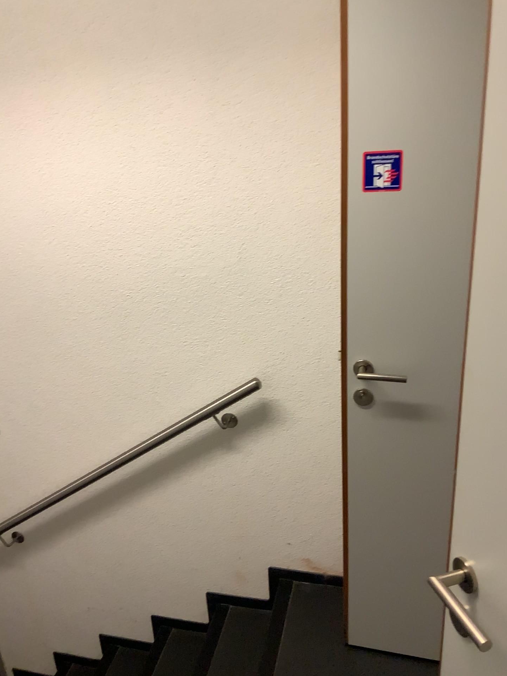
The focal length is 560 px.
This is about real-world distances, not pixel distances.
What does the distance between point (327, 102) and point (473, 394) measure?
1.06m

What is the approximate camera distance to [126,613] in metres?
2.47

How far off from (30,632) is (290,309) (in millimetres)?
2074

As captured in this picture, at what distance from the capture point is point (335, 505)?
1.92 metres

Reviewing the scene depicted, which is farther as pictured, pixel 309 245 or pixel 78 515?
pixel 78 515

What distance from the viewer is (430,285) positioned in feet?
4.57

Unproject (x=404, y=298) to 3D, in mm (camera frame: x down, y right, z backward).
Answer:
(-99, 381, -1420)

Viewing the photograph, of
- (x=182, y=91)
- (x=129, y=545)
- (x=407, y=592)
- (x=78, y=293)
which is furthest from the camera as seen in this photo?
(x=129, y=545)

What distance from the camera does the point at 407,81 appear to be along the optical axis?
4.07 ft

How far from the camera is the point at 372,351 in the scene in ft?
4.88

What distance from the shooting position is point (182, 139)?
66.0 inches

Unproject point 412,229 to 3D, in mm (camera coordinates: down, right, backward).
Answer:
(-261, 383, -1354)

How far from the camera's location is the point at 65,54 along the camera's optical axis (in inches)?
65.5

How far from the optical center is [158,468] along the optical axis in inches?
84.6

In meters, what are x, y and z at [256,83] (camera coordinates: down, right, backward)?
(-0.71, 0.01, -1.57)

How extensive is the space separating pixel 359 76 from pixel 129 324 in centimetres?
110

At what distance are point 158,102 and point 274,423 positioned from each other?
110 cm

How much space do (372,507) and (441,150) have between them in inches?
39.7

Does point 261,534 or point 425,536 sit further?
point 261,534

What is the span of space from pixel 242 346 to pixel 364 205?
695mm

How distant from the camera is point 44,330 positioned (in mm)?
2037

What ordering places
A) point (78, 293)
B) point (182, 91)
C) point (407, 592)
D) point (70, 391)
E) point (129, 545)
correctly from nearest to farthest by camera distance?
point (182, 91)
point (407, 592)
point (78, 293)
point (70, 391)
point (129, 545)

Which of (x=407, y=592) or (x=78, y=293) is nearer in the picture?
(x=407, y=592)
